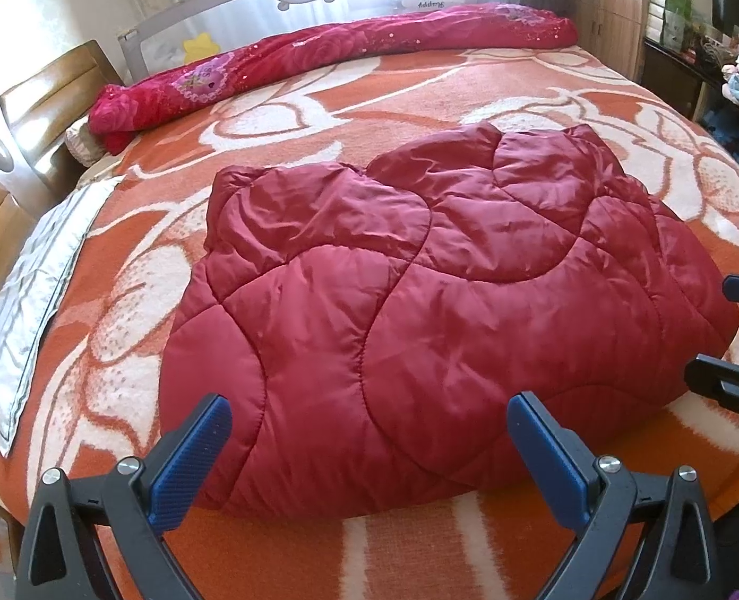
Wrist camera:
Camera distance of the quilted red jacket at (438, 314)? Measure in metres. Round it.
I'd say 0.18m.
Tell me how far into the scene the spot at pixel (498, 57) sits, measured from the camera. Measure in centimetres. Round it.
About 71cm from the camera.
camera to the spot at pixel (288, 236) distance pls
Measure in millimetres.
254mm from the camera.
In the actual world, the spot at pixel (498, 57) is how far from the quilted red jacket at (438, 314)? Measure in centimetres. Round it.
Around 95cm, point to point.
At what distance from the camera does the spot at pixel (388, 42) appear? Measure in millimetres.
The camera is 764mm from the spot at pixel (388, 42).
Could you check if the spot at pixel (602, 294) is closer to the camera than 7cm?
nope
